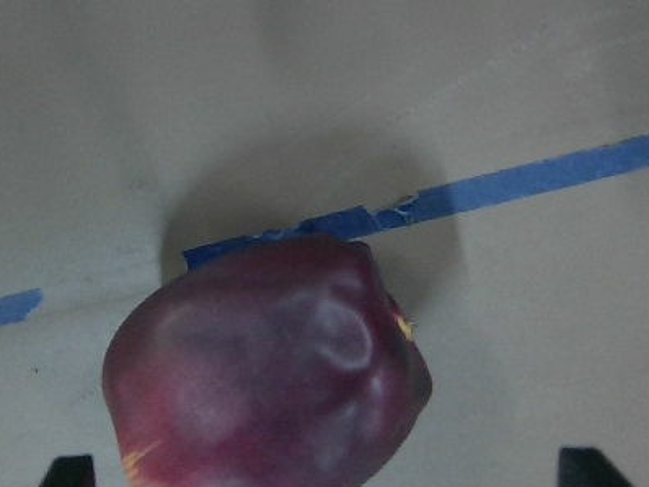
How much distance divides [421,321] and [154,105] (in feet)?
0.348

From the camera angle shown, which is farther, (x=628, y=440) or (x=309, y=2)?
(x=628, y=440)

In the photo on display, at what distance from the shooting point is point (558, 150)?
21.9 cm

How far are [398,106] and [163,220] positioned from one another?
0.079m

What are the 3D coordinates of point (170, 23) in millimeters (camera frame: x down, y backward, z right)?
(-62, -207, -43)

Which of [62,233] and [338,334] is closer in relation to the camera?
[338,334]

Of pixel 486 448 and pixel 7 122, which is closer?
pixel 7 122

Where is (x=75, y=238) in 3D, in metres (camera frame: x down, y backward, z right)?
(-0.001, -0.235, -0.078)

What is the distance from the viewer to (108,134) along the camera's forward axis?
0.221m

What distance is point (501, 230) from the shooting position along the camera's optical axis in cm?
22.9

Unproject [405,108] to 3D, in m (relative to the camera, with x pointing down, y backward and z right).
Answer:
(-0.038, -0.215, 0.023)

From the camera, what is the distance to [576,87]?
212mm

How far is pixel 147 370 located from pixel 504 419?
0.127 meters

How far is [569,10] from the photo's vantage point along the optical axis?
0.203 metres

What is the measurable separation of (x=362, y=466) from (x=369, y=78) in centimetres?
10.3

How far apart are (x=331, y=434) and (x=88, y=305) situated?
0.104 m

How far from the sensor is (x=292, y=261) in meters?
0.193

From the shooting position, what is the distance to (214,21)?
206 mm

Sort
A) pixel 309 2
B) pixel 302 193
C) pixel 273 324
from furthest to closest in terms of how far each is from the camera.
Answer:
pixel 302 193 > pixel 309 2 > pixel 273 324

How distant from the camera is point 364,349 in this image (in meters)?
0.184

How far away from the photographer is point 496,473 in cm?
26.5

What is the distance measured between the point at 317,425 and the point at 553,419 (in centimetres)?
10.8

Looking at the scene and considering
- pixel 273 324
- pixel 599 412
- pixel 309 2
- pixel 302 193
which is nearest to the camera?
pixel 273 324
